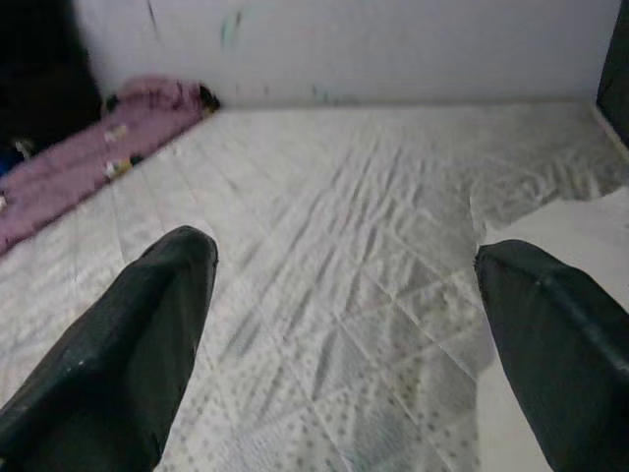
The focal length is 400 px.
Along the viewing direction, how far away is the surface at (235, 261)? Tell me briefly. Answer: It's 75.3 cm away.
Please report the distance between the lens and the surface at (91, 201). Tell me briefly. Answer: Depth: 105.9 cm.
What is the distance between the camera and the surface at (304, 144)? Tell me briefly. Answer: The depth is 115.8 cm.
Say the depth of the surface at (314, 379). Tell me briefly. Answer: It's about 52.7 cm away.
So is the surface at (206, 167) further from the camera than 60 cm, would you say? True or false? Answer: true
